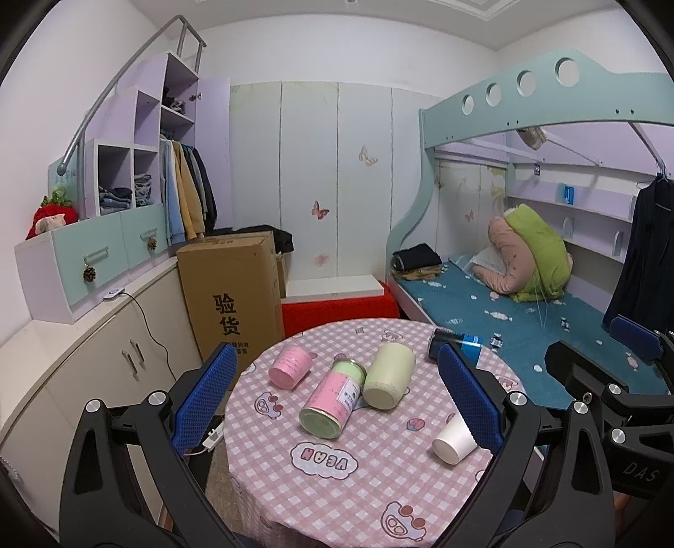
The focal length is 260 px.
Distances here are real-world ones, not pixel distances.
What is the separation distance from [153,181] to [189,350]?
0.896 m

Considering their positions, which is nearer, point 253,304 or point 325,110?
point 253,304

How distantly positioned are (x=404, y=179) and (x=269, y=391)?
1.760 meters

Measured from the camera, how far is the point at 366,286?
69.46 inches

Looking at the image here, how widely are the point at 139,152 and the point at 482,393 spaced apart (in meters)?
1.424

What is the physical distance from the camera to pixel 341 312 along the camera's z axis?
1.604 metres

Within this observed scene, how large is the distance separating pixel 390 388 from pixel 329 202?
1585 millimetres

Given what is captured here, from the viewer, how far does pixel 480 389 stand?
7.5 centimetres

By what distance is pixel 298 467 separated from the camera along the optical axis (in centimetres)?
28.8

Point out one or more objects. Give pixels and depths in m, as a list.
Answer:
- white paper cup (455, 437): 0.265 m

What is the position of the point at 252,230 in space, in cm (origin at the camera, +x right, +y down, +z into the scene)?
(-57.4, -27.5, 167.7)

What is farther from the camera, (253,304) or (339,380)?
(253,304)

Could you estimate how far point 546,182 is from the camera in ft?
4.698

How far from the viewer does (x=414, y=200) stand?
1.867 metres

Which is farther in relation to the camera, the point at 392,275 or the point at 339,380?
the point at 392,275

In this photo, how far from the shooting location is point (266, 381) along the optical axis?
1.546ft

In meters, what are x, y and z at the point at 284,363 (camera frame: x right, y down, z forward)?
(-0.098, 0.169, 0.448)

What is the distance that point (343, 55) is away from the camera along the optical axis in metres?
1.455
